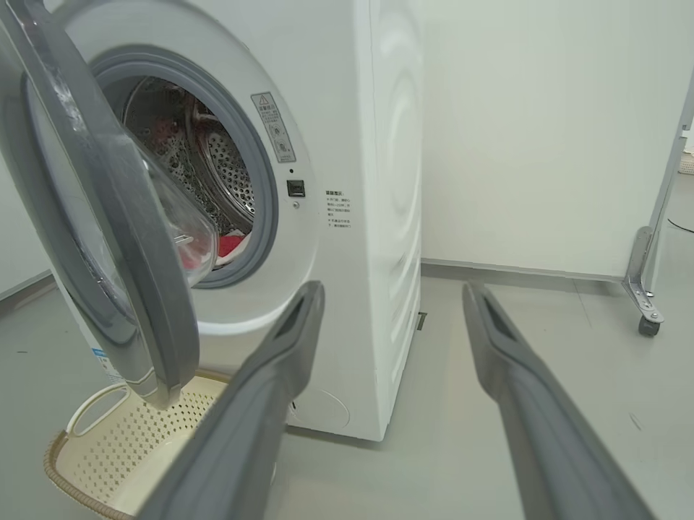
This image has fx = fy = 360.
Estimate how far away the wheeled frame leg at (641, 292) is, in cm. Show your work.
Physical size: about 24.8 cm
Endpoints: (635, 240), (647, 336)
Size in pixels = sqrt((647 - 635)^2 + (336 - 240)^2) = 97 px
Depth = focal length * physical size / size in pixels = 360 * 24.8 / 97 = 92.0 cm
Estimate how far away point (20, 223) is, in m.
0.996
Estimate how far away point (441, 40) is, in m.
0.786
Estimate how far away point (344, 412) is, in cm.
59.6
